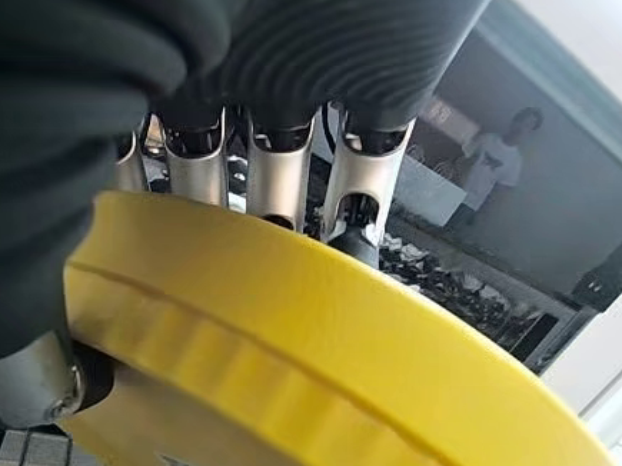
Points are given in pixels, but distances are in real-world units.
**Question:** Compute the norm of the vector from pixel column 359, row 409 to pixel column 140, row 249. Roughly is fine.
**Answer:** Measured in 3D, the distance from pixel column 359, row 409 to pixel column 140, row 249 is 2 inches.

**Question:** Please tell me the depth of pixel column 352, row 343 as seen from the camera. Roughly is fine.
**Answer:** The picture puts pixel column 352, row 343 at a depth of 3 inches.

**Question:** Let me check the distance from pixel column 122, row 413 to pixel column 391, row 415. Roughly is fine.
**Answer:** Pixel column 122, row 413 and pixel column 391, row 415 sit about 3 inches from each other.

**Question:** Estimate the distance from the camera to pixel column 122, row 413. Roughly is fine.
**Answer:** Looking through the camera, pixel column 122, row 413 is about 4 inches away.

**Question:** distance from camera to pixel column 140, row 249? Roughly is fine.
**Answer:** The camera's distance to pixel column 140, row 249 comes out to 3 inches.

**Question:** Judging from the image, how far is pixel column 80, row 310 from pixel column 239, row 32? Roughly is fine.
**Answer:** In the real scene, pixel column 80, row 310 and pixel column 239, row 32 are separated by 2 inches, point to point.

